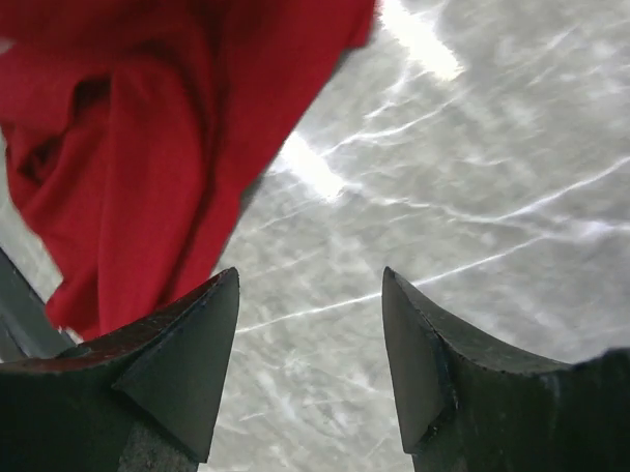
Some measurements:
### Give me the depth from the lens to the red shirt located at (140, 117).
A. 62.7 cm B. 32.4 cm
B

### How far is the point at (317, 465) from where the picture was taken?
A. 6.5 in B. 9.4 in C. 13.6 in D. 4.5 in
C

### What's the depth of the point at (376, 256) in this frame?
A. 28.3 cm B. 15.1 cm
A

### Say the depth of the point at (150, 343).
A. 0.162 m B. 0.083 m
B

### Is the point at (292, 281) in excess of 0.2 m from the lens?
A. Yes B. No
A

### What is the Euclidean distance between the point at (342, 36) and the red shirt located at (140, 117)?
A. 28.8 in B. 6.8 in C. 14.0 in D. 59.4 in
B

